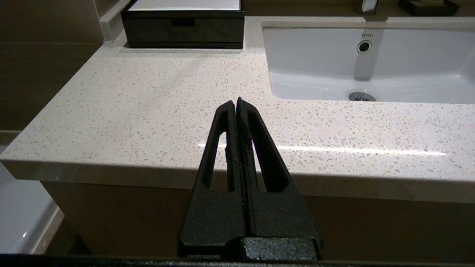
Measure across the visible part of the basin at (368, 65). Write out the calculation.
Actual size: about 14.6 cm
Edges: (368, 93), (369, 29)
Size in the image = sqrt((369 - 368)^2 + (93 - 29)^2) = 64 px
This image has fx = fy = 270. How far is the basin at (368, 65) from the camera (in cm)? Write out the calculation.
Distance from the camera = focal length * actual size / size in the image = 270 * 14.6 / 64 = 61.6 cm
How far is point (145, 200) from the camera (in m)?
0.34
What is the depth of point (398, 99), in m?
0.59
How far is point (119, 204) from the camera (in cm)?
36.1
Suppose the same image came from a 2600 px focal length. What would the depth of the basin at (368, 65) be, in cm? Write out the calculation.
Distance from the camera = focal length * actual size / size in the image = 2600 * 14.6 / 64 = 593.1 cm
